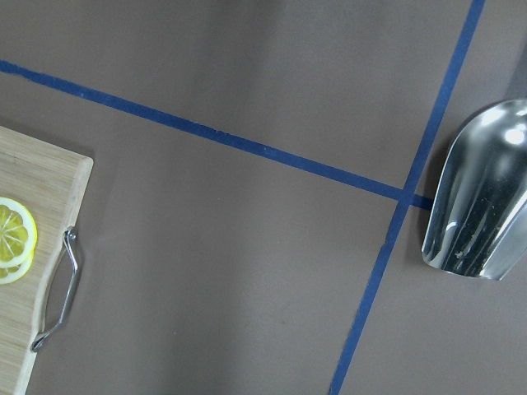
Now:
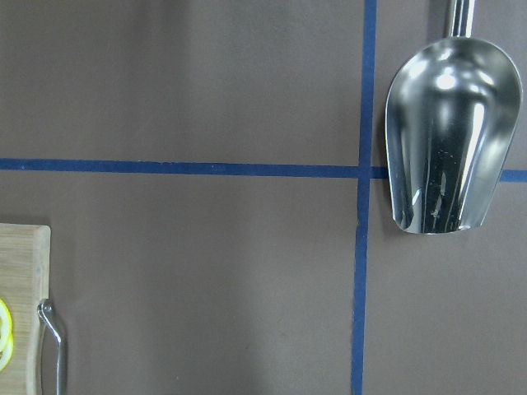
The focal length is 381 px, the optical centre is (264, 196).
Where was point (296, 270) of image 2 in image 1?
[313, 268]
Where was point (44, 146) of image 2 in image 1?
[109, 80]
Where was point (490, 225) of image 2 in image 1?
[505, 280]
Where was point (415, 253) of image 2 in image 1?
[428, 285]
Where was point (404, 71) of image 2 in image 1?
[481, 115]
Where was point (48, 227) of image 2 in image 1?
[92, 160]
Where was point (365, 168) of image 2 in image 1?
[408, 193]
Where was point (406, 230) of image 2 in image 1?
[428, 262]
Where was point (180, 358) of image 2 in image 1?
[182, 316]
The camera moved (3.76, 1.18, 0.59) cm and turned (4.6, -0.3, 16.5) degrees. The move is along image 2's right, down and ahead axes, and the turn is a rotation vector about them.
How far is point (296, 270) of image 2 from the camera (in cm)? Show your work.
Match in image 1: (313, 268)
Lens distortion: small
Corrected for the turn = (313, 268) rotated by (-4.6, 0.3, -16.5) degrees = (339, 282)
Parallax in x = 339 − 296 = 43 px
Pixels from centre = 339 − 264 = 75 px
Depth = (focal length × move right − pixels from centre × move ahead) / parallax = (381 × 3.76 − 75 × 0.59) / 43 = (1432.56 − 44.25) / 43 = 1388.31 / 43 = 32.3 cm
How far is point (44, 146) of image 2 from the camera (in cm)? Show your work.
Match in image 1: (109, 80)
Lens distortion: small
Corrected for the turn = (109, 80) rotated by (-4.6, 0.3, -16.5) degrees = (92, 160)
Parallax in x = 92 − 44 = 48 px
Pixels from centre = 92 − 264 = -172 px
Depth = (focal length × move right − pixels from centre × move ahead) / parallax = (381 × 3.76 − (-172) × 0.59) / 48 = (1432.56 − (-101.48)) / 48 = 1534.04 / 48 = 32.0 cm
